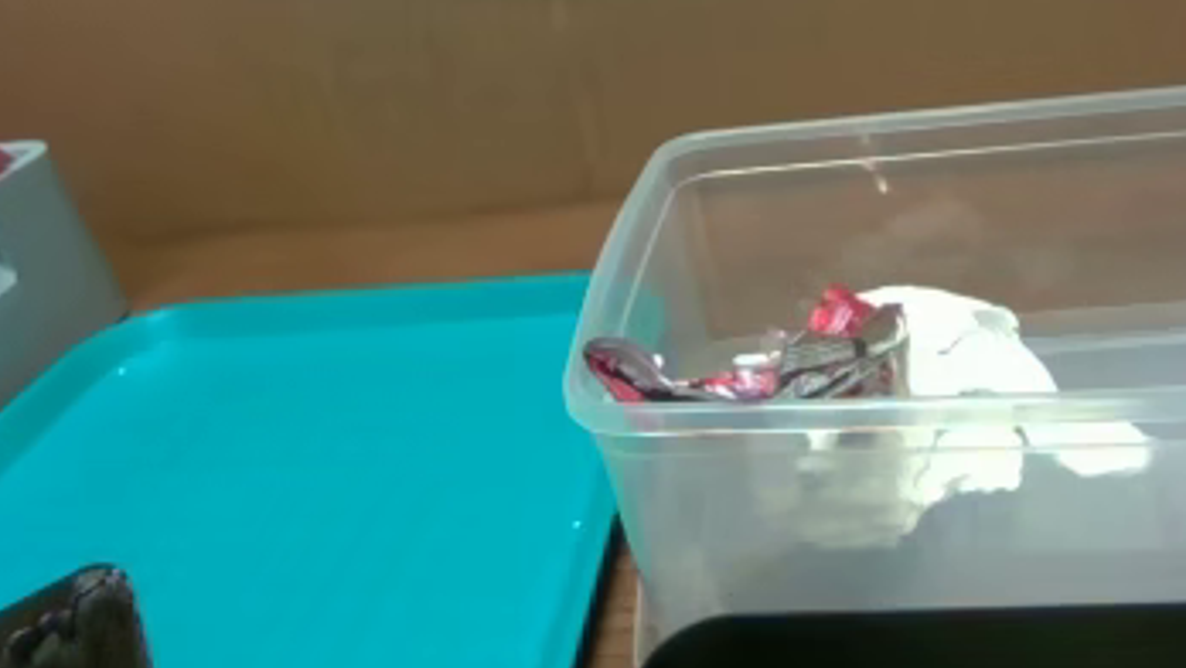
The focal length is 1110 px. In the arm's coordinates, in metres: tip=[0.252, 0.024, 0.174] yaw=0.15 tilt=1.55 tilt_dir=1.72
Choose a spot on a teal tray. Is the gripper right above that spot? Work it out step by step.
Teal tray: pixel (305, 451)
Going straight down, the gripper lands: below the image
Offset right in the image: about -0.183 m
Offset up in the image: about 0.301 m
Image right, in the arm's axes = (cos(yaw), sin(yaw)) = (cos(0.15), sin(0.15)) = (0.989, 0.149)
Image up, in the arm's axes = (-sin(yaw), cos(yaw)) = (-0.149, 0.989)
Move = offset right * image right + offset up * image up = -0.183 * (0.989, 0.149) + 0.301 * (-0.149, 0.989) = (-0.226, 0.270) m
Goal = tip + move = (0.252, 0.024) + (-0.226, 0.270) = (0.026, 0.294) m
Distance to move = sqrt((-0.226)^2 + 0.270^2) = 0.352 m
Lined up (within 0.02 m)? 0.352 >= 0.02, so no
